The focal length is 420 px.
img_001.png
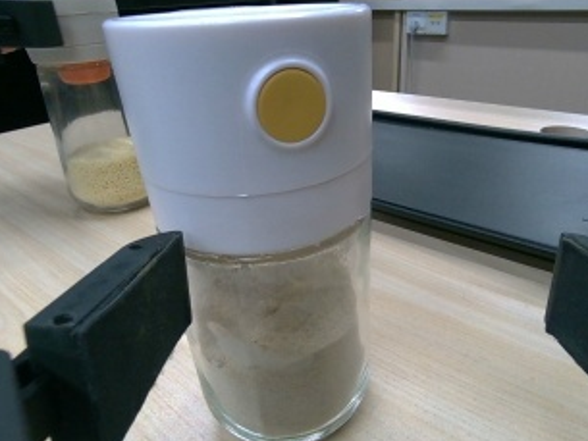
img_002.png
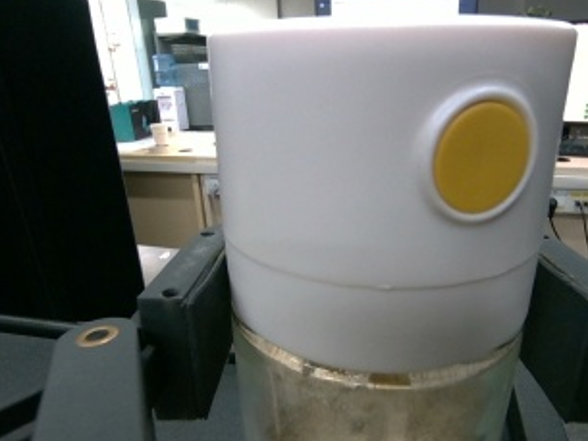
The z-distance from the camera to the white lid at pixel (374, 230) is 57 mm.
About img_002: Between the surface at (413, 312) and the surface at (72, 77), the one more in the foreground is the surface at (413, 312).
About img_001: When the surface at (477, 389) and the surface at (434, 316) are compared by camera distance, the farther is the surface at (434, 316).
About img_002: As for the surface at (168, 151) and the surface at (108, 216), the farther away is the surface at (168, 151).
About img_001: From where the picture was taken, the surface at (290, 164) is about 90 mm away.
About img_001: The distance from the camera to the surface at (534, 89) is 1301 mm.
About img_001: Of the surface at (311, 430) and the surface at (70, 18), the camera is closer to the surface at (311, 430).
